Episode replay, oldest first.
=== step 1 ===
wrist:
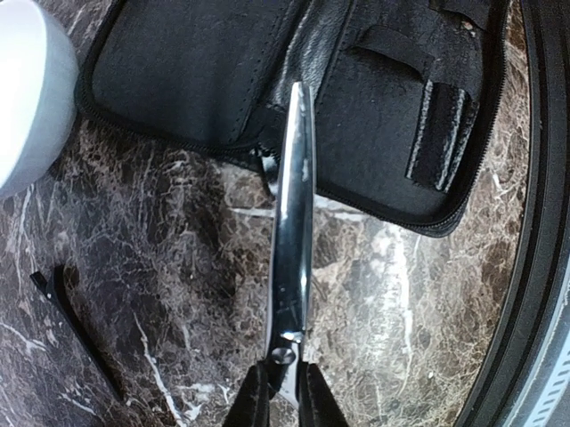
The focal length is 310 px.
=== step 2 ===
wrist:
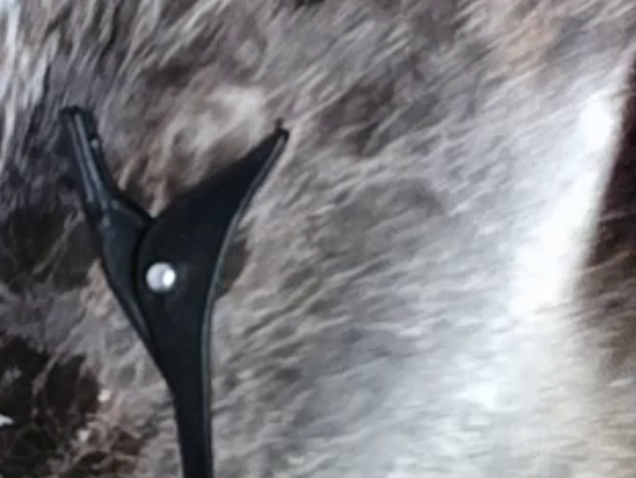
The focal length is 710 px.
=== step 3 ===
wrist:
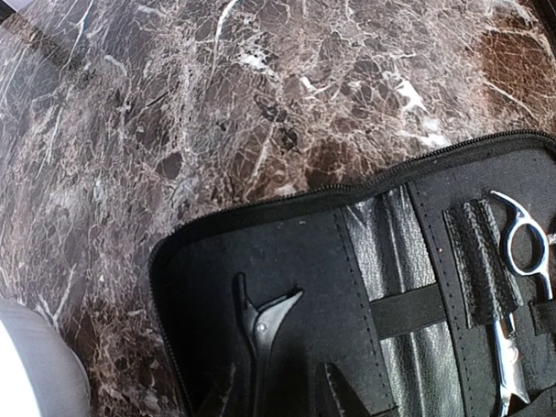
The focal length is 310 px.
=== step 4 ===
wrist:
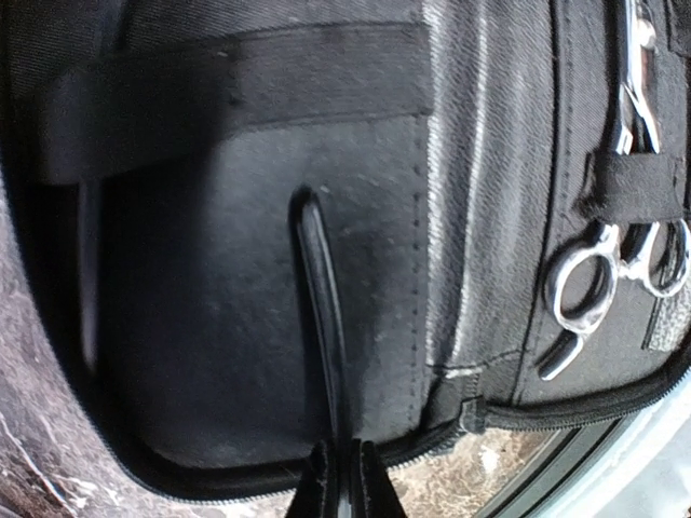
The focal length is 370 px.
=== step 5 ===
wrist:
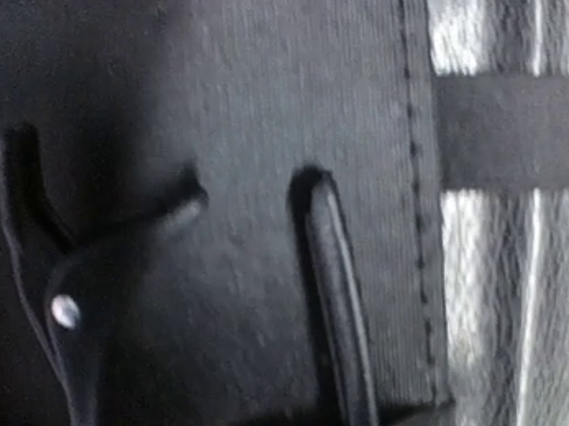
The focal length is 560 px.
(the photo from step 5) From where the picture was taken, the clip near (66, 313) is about 0.060 metres away.
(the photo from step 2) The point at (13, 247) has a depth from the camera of 0.117 metres.
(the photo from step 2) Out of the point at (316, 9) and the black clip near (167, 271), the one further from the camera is the point at (316, 9).
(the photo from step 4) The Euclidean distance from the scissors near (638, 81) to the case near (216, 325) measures 0.116 metres.
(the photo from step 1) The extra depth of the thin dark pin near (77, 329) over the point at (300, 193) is 0.104 metres.
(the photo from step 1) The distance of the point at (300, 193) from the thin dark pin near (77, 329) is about 0.201 metres.
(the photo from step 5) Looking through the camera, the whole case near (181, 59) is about 0.073 metres away.
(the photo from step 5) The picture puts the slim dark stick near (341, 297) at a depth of 0.074 metres.
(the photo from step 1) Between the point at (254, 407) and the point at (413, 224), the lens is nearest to the point at (254, 407).
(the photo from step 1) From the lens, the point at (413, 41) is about 0.134 metres away.
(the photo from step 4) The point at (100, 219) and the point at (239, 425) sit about 0.064 metres from each other.
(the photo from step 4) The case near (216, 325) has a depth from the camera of 0.080 metres.
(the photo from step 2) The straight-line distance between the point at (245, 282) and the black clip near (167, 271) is 0.052 metres.
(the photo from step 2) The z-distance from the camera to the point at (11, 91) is 0.116 metres.
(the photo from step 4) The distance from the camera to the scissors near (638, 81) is 0.060 metres.
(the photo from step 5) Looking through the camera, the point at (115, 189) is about 0.077 metres away.
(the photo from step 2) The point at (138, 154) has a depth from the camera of 0.122 metres.
